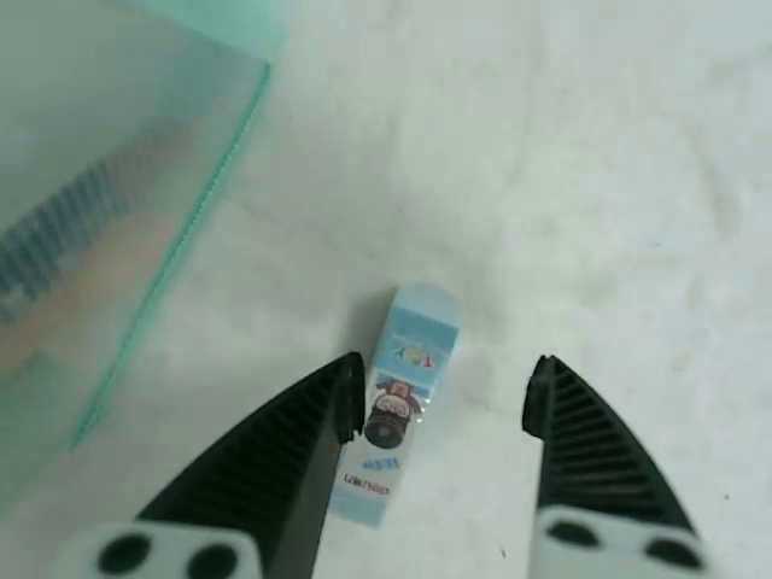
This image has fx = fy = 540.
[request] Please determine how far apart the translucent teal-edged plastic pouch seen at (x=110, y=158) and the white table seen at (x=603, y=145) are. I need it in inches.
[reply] About 4.9 inches
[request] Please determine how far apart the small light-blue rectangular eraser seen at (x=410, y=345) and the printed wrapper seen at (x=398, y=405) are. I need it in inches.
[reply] About 0.6 inches
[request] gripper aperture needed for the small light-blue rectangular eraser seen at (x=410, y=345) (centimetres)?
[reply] About 1.5 centimetres
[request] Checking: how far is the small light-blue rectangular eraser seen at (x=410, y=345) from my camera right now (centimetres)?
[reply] About 13.4 centimetres
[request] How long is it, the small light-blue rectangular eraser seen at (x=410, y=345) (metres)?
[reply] About 0.066 metres
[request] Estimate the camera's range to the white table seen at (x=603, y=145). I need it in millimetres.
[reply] About 135 millimetres
